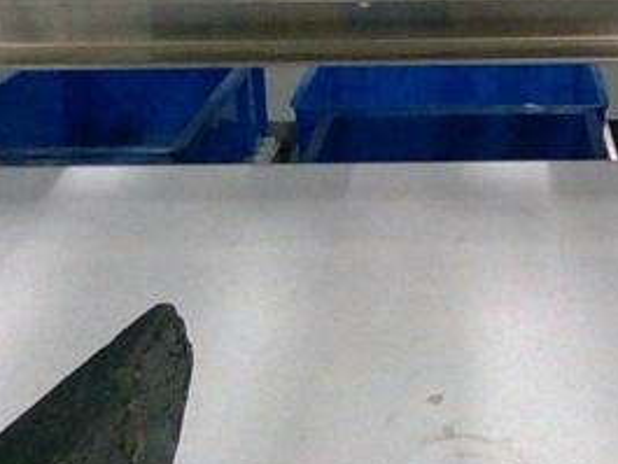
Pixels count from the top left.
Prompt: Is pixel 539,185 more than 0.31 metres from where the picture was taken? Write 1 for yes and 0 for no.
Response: 1

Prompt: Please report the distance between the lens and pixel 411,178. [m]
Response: 0.520 metres.

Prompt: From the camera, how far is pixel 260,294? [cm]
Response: 45.8 centimetres.

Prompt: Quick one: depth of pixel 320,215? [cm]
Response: 50.4 centimetres.

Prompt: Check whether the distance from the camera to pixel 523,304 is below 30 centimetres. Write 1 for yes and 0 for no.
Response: 0

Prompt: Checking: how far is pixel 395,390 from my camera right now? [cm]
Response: 39.7 centimetres.

